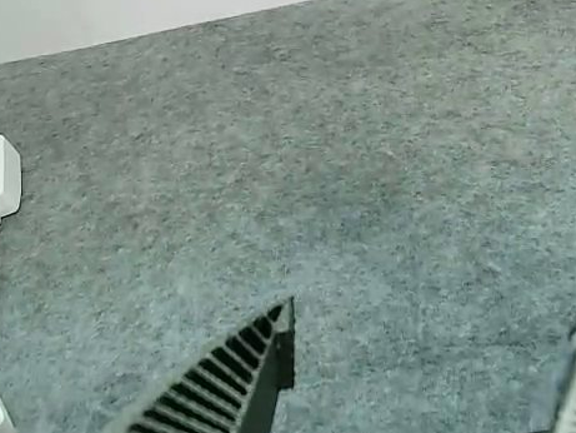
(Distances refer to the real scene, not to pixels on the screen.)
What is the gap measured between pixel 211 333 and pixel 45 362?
7.2cm

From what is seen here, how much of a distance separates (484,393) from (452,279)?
2.01 inches

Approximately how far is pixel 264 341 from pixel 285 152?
0.204 meters

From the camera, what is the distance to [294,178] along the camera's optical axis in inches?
11.52

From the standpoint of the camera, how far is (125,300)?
0.258 metres

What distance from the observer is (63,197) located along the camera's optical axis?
315mm

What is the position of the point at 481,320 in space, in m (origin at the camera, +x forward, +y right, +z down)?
(0.218, 0.076, 0.041)

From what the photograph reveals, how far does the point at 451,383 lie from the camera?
0.203m

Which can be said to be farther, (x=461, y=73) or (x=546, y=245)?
(x=461, y=73)

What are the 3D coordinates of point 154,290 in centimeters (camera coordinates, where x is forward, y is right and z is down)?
(25.9, -6.0, 3.4)

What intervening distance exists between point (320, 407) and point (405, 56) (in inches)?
9.04

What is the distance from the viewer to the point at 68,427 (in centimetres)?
22.1

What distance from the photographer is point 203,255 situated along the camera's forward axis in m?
0.268

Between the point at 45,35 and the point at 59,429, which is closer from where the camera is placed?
the point at 59,429

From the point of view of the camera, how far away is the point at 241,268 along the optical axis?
0.848ft

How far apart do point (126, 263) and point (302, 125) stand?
0.401 ft

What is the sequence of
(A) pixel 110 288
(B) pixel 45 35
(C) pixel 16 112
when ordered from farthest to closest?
(B) pixel 45 35, (C) pixel 16 112, (A) pixel 110 288

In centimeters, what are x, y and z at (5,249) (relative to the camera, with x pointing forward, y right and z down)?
(29.5, -14.2, 1.7)

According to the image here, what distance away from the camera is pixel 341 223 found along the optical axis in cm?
26.6

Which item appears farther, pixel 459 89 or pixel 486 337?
pixel 459 89

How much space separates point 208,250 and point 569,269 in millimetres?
159

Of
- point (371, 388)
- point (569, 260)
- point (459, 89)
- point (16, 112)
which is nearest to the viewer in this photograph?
point (371, 388)

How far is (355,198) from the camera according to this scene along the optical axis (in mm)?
276
